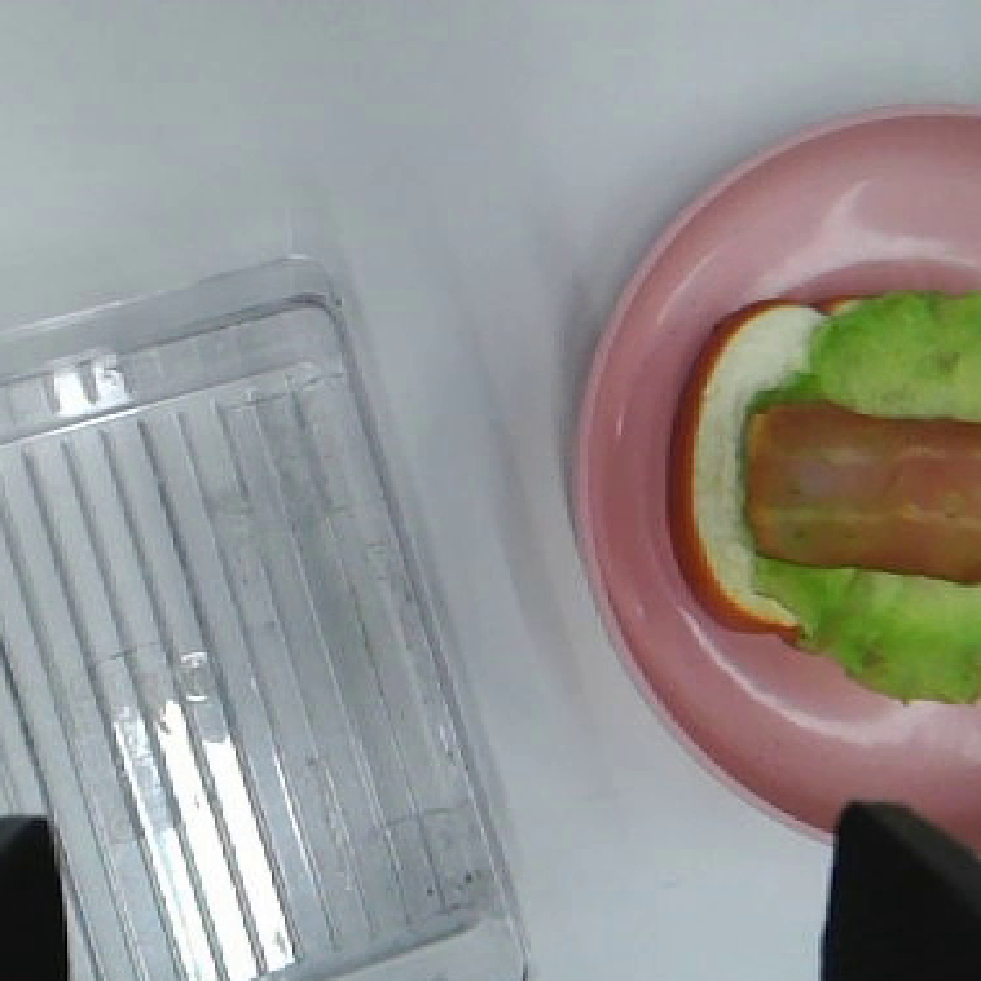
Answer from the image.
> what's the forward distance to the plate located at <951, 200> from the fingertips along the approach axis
28 cm.
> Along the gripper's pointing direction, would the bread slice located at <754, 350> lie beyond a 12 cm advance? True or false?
True.
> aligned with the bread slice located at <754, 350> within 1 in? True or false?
False.
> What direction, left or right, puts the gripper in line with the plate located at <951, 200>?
Right.
